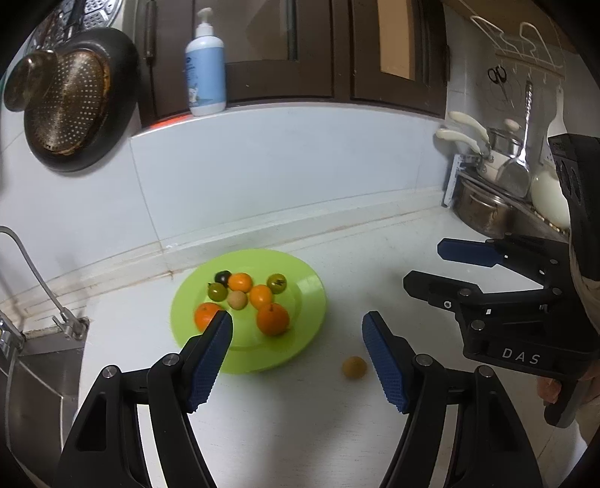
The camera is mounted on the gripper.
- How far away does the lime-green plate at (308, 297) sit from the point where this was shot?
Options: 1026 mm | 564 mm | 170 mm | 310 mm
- 310 mm
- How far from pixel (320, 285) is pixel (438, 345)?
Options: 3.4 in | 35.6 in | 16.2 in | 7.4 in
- 7.4 in
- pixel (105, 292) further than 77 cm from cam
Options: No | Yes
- No
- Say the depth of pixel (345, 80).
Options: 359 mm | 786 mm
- 359 mm
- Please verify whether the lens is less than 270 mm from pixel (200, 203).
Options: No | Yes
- No
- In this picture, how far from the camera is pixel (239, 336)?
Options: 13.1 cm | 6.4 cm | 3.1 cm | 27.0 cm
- 27.0 cm
